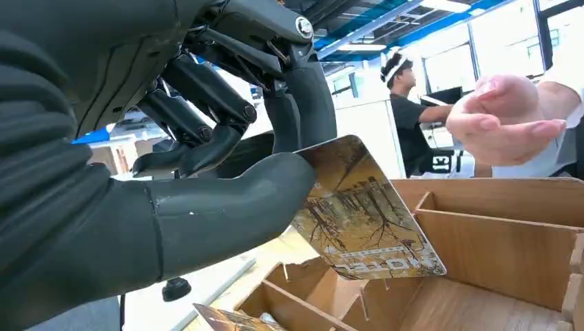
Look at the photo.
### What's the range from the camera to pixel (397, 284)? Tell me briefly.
Maybe 209 mm.

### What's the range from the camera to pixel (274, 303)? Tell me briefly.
Maybe 254 mm.

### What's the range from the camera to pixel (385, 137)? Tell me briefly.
Maybe 652 mm.

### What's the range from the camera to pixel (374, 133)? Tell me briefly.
Maybe 638 mm.

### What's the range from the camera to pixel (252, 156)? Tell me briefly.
Maybe 847 mm.

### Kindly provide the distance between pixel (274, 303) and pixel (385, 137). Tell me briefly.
It's about 488 mm.

